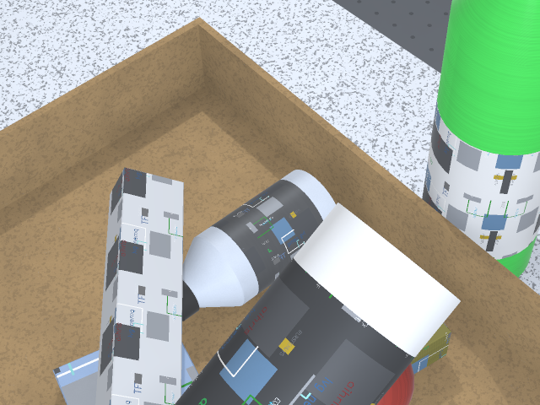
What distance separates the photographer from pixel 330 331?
53.4 cm

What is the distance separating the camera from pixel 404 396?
0.625 metres

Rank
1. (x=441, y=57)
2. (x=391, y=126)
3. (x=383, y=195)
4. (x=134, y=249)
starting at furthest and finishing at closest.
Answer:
(x=441, y=57) → (x=391, y=126) → (x=383, y=195) → (x=134, y=249)

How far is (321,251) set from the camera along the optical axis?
1.809 ft

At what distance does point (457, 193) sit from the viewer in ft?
2.264

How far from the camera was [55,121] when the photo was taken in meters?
0.800

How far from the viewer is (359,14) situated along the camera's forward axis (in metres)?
1.980

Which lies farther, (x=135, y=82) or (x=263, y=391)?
(x=135, y=82)

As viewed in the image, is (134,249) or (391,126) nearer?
(134,249)

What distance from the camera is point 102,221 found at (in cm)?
81.0

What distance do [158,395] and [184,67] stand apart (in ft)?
1.098

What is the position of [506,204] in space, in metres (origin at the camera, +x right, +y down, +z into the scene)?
(0.158, 0.001, 0.683)

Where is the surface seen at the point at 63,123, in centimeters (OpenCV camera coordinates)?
(-16.3, -6.2, 80.8)

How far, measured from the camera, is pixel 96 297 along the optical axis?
76.6 centimetres

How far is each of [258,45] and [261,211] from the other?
0.249m

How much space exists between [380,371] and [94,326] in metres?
0.279

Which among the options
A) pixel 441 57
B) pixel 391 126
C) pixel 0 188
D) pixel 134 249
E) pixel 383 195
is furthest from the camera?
pixel 441 57

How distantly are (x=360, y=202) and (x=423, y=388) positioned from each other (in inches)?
6.07

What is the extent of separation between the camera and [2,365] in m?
0.732

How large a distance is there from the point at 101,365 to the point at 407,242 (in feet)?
0.818

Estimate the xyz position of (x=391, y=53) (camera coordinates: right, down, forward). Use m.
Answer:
(0.109, -0.135, 0.924)

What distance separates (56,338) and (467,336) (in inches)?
11.73

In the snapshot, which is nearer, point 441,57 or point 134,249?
point 134,249
